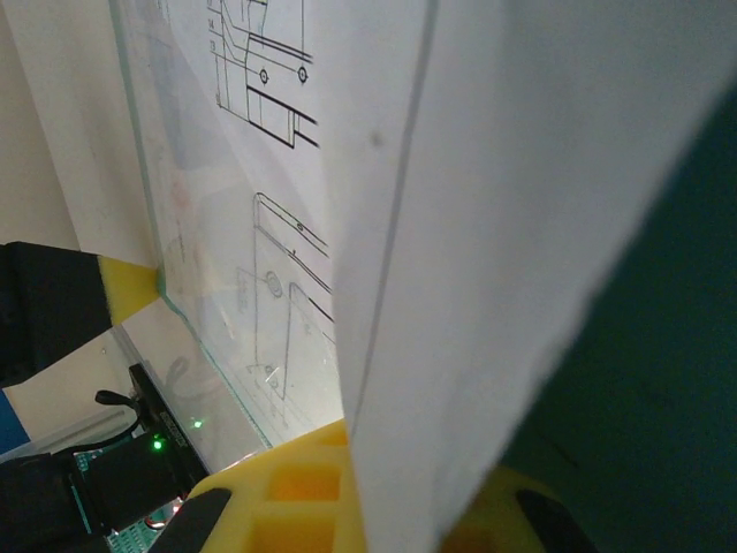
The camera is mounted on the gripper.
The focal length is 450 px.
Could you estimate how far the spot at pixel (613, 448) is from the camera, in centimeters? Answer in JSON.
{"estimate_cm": 6.4}
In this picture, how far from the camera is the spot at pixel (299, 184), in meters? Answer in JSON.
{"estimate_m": 0.109}
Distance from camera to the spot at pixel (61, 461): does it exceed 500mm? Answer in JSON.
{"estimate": false}
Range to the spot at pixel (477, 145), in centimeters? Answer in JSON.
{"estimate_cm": 6.3}
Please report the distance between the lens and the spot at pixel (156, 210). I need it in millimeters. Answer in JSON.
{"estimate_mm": 216}
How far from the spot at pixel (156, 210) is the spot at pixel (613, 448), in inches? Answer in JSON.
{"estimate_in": 8.3}
